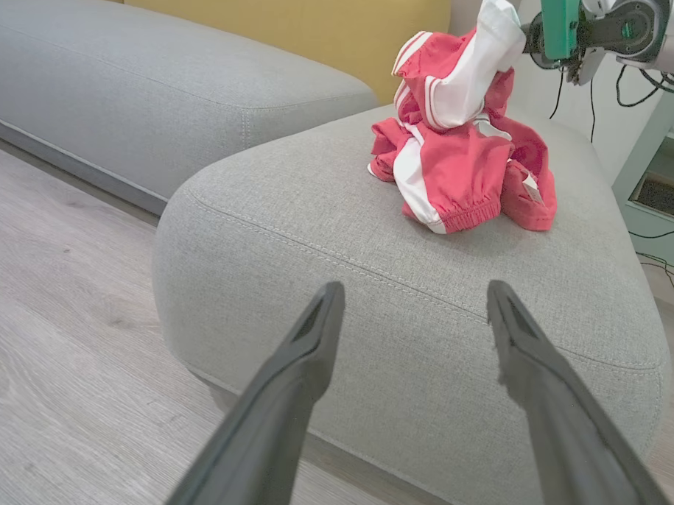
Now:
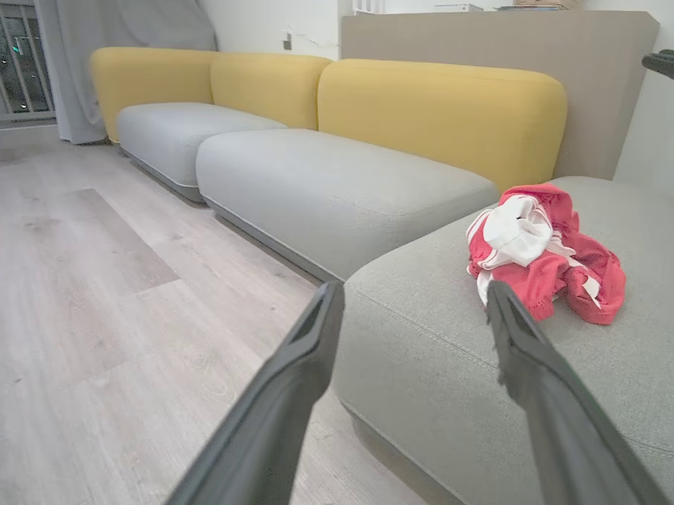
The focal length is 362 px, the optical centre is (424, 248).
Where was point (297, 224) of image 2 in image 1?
[94, 124]
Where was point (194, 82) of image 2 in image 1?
out of view
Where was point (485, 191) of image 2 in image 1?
[364, 96]
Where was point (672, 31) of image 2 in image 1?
out of view
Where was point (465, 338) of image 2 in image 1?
[381, 258]
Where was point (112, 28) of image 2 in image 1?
out of view
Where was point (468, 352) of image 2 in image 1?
[387, 277]
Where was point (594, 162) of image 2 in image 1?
hidden
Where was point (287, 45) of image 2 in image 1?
out of view
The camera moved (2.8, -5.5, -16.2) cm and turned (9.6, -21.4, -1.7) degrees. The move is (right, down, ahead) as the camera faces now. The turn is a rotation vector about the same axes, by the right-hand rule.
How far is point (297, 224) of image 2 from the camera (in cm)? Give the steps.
Match in image 1: (94, 124)
Lens distortion: too large to triangulate
Estimated depth ≈ 109.4 cm
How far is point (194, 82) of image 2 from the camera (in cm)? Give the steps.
Match in image 1: out of view, so can't triangulate
Estimated depth ≈ 236.0 cm
